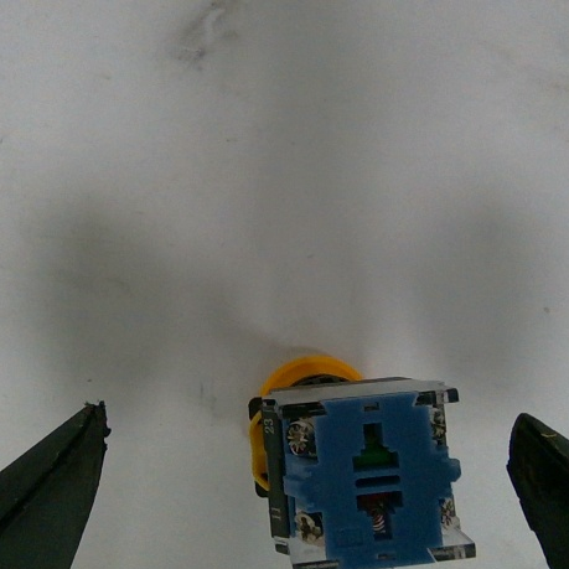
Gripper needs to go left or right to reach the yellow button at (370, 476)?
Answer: Right
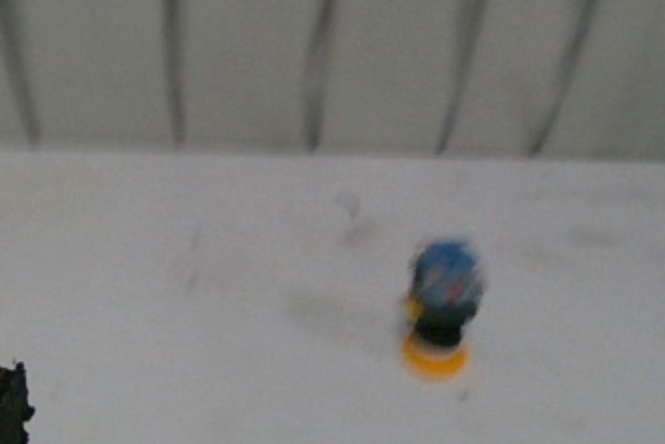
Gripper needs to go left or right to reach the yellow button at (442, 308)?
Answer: Right
